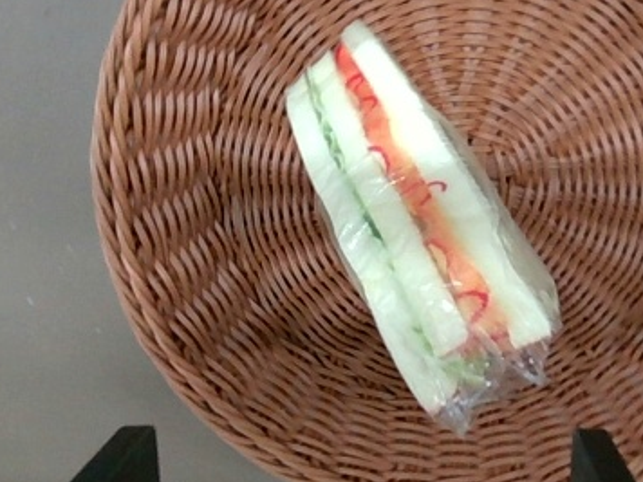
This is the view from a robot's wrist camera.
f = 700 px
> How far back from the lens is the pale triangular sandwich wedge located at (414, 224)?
The pale triangular sandwich wedge located at (414, 224) sits about 22.6 centimetres away.
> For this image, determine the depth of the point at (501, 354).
20.1 centimetres.
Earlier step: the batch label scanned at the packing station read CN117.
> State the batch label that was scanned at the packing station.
CN117
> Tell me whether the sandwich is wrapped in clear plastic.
Yes, it is.
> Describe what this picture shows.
A plastic-wrapped sandwich with white bread and red and green fillings lies in a round brown wicker basket on a grey surface, with dark gripper tips at the bottom edge.
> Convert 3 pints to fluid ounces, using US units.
48 US fluid ounces
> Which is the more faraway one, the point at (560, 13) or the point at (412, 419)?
Looks like the point at (412, 419).
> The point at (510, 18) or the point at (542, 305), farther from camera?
The farther one is the point at (510, 18).
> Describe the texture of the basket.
It has a woven wicker texture, with brown strands interlaced in curved rows.
